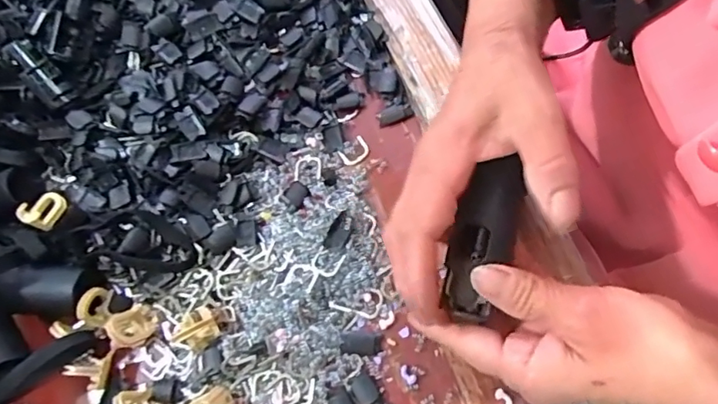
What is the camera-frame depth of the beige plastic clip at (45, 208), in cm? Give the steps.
Opposite edges: (20, 223), (67, 201)
Physical span parallel to the image plane ≈ 3.4 cm
Span in pixels = √((67 − 20)² + (223 − 201)²) = 52 px
Focal length ≈ 520 px
Depth = focal length × physical span ÷ span in pixels = 520 × 3.4 ÷ 52 = 34.0 cm
